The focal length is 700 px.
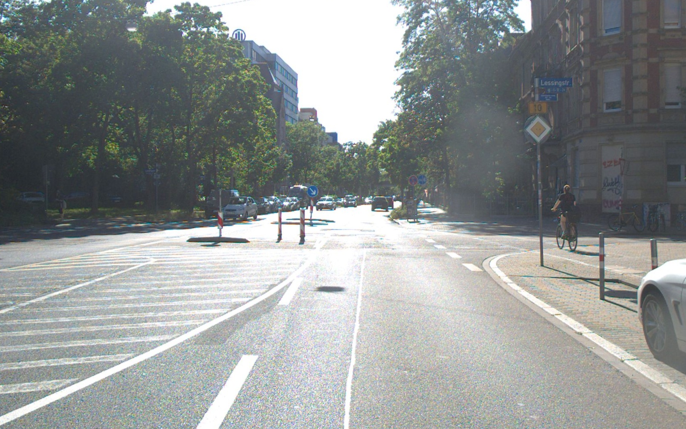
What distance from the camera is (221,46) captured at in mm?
48161

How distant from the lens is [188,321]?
8381 millimetres

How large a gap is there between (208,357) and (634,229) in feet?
83.5

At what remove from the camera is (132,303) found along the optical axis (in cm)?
976

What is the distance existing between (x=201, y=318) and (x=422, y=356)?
310 centimetres

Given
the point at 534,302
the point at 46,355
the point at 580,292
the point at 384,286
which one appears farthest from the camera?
the point at 384,286

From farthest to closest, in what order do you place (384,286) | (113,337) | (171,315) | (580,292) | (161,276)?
(161,276)
(384,286)
(580,292)
(171,315)
(113,337)

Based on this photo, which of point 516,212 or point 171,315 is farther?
point 516,212

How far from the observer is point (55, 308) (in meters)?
9.25

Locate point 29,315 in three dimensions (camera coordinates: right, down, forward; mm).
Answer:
(-3782, 1157, 8712)

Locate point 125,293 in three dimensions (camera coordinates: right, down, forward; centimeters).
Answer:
(-324, 111, 1068)

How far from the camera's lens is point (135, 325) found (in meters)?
8.19

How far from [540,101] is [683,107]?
15413 millimetres

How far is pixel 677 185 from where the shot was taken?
3250 centimetres

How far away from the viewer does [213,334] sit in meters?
7.70

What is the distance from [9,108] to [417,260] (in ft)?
92.8

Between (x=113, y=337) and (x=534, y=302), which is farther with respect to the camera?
(x=534, y=302)

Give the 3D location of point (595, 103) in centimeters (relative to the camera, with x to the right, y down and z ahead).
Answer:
(1255, -528, 3442)

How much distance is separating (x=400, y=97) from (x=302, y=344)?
53.1 metres

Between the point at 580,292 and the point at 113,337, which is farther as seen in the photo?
the point at 580,292

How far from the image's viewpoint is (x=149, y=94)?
143ft

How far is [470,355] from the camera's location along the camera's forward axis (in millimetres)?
6774

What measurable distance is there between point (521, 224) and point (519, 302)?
2388 cm
